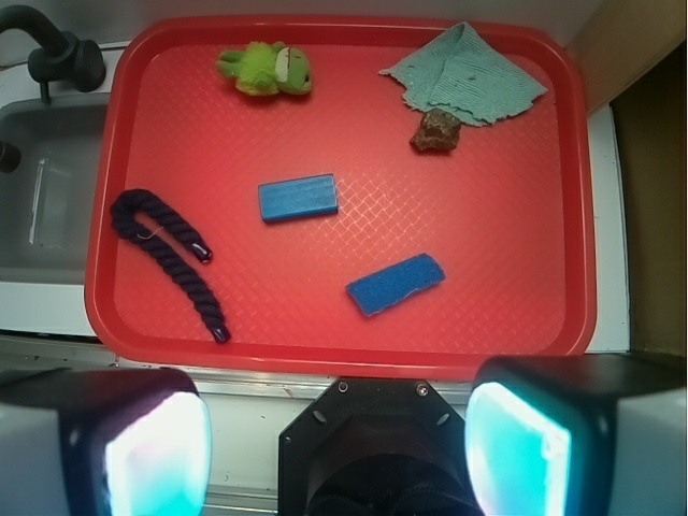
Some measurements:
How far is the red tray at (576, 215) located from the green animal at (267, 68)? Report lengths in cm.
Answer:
29.0
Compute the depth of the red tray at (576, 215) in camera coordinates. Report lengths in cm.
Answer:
28.8
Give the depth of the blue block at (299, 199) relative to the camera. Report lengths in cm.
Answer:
29.4
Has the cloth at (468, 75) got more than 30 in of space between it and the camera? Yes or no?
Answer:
no
